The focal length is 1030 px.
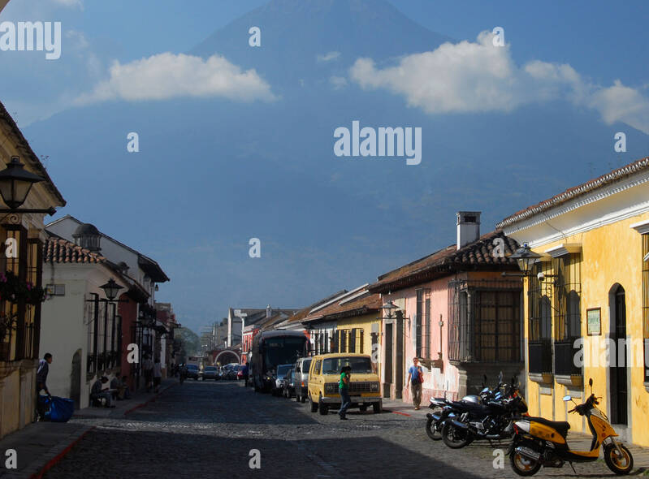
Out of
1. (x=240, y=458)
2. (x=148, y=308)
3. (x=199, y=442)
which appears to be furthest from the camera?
(x=148, y=308)

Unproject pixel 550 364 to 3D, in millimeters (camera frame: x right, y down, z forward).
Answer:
(4454, 2474, 20204)

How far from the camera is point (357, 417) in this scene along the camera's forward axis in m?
27.1

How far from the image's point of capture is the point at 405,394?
112ft

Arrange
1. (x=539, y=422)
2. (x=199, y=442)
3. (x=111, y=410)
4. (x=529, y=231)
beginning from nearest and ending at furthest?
(x=539, y=422) → (x=199, y=442) → (x=529, y=231) → (x=111, y=410)

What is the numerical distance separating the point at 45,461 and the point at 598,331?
9.39 meters

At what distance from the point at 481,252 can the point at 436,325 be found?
3761mm

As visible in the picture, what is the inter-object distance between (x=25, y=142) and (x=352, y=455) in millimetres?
7219

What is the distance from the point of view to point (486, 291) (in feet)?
86.4

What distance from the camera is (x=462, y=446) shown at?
17.3m

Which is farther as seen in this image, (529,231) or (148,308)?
(148,308)

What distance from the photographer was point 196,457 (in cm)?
1574

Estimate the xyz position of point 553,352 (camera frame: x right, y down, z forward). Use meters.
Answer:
(4.45, 2.20, 19.91)

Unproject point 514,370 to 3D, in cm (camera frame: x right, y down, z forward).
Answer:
(483, 333, 2609)

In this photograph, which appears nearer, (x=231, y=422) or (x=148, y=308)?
(x=231, y=422)

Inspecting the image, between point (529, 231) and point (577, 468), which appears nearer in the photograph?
point (577, 468)

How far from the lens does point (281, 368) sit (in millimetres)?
43117

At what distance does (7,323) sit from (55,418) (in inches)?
286

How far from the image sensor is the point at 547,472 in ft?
45.3

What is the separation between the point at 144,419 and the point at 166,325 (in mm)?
42837

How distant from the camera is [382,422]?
24.8 meters

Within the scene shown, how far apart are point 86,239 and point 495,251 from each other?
20.4 meters

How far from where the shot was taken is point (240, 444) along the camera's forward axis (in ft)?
60.2
